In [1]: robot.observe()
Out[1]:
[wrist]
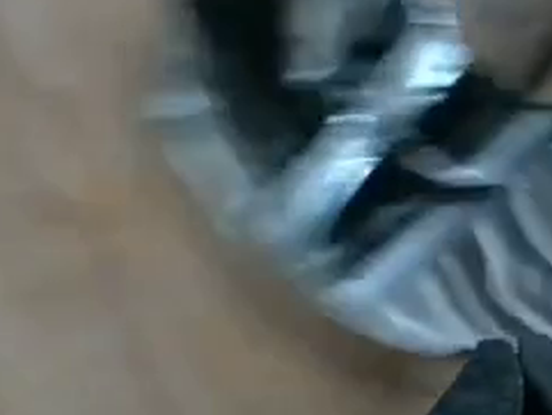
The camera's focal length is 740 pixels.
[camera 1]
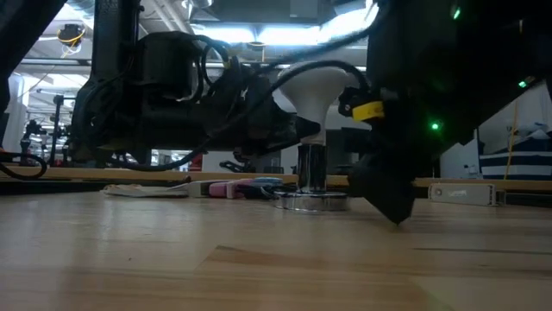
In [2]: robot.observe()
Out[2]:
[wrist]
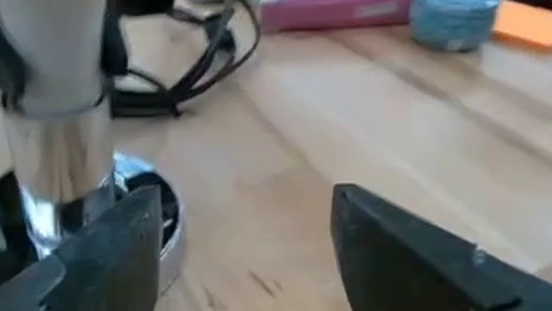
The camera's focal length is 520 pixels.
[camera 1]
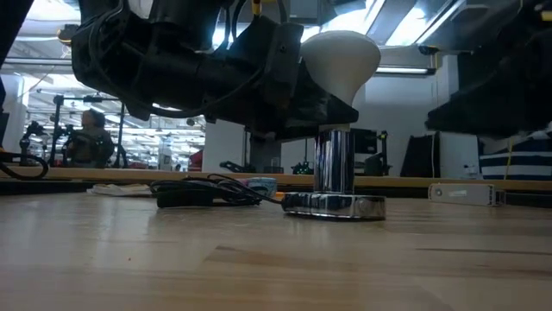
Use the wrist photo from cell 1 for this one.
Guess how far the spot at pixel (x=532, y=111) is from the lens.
10.6 cm
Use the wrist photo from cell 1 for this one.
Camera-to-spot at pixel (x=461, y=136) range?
11.4 cm
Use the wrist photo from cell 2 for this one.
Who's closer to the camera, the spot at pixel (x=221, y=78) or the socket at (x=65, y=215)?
The socket at (x=65, y=215)
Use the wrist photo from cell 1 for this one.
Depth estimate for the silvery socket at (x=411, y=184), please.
11.9 cm
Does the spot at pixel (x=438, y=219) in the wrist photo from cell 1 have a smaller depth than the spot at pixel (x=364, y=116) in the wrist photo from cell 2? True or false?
True
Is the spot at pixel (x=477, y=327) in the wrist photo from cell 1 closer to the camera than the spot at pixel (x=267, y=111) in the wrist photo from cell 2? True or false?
True
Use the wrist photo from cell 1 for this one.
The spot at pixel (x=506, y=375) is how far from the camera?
8.2 cm
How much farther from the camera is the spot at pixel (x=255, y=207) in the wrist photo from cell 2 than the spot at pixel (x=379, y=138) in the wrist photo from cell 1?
14.6 cm
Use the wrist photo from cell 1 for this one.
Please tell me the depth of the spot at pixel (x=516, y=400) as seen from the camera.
7.6 cm
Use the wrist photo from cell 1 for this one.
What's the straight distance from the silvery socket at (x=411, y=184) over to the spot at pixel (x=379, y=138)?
0.9 cm
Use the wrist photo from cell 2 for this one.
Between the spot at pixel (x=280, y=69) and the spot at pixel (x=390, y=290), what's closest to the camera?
The spot at pixel (x=390, y=290)
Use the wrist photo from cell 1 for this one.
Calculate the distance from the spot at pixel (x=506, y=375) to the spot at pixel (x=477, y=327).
3.8 cm
